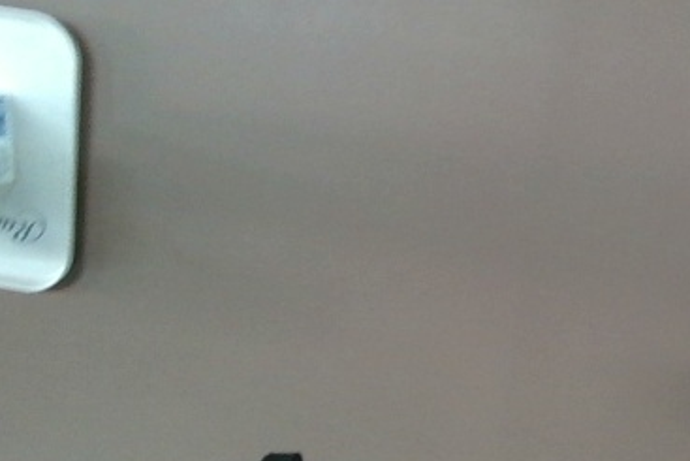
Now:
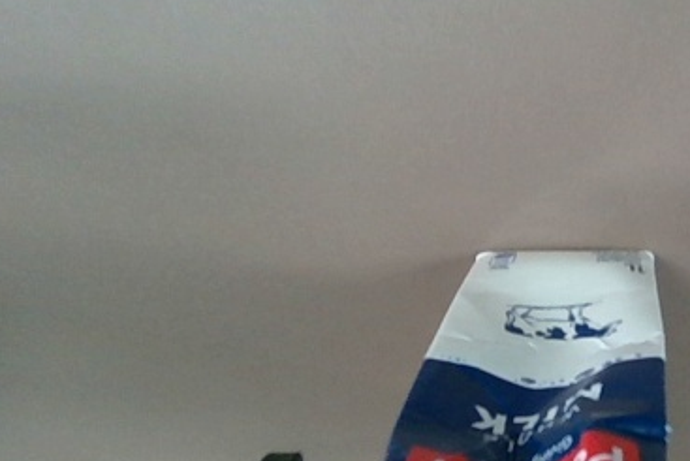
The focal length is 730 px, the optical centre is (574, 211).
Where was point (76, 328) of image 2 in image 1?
[252, 201]
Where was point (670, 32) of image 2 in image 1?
[586, 31]
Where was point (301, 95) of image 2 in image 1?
[388, 66]
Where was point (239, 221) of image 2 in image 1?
[351, 137]
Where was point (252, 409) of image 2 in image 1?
[352, 249]
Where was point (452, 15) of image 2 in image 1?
[471, 23]
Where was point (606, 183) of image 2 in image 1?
[553, 113]
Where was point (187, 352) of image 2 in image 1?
[316, 215]
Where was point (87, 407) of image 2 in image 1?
[255, 250]
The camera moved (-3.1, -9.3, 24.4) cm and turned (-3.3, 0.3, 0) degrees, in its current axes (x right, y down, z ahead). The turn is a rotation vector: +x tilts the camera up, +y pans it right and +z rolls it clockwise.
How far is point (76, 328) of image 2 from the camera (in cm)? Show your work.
Match in image 1: (252, 201)
Lens distortion: too large to triangulate
Depth ≈ 32.7 cm
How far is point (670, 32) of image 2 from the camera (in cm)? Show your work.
Match in image 1: (586, 31)
Lens distortion: small
Without the rotation = (586, 31) rotated by (3.3, -0.3, 0) degrees = (582, -14)
Disparity in x = 582 − 670 = -88 px
Pixels from centre = 582 − 574 = 8 px
Depth = (focal length × move right − pixels from centre × move ahead) ÷ disparity = (730 × (-3.1) − 8 × 24.4) ÷ (-88) = (-2263 − 195.2) ÷ (-88) = -2458.2 ÷ (-88) = 27.9 cm
